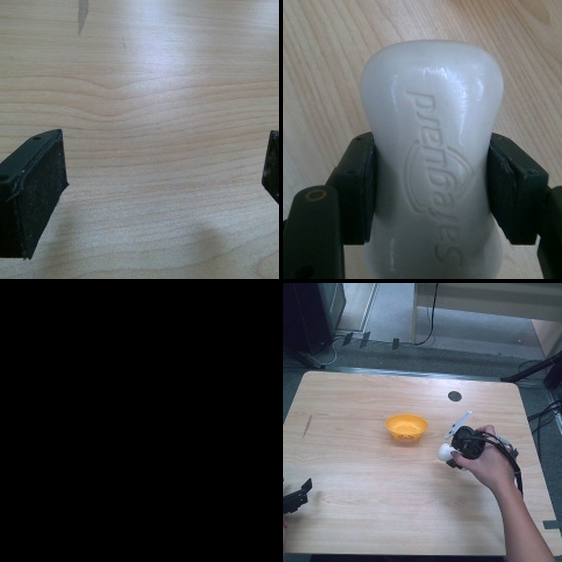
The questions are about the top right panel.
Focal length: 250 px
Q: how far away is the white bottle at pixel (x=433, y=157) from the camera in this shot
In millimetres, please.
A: Around 74 mm
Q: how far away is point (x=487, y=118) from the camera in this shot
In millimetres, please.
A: Around 81 mm
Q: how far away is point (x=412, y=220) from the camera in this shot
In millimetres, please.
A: Around 73 mm
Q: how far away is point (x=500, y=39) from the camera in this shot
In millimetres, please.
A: Around 175 mm
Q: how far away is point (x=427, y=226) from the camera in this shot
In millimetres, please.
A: Around 73 mm
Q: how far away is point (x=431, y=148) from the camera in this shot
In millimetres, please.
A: Around 74 mm
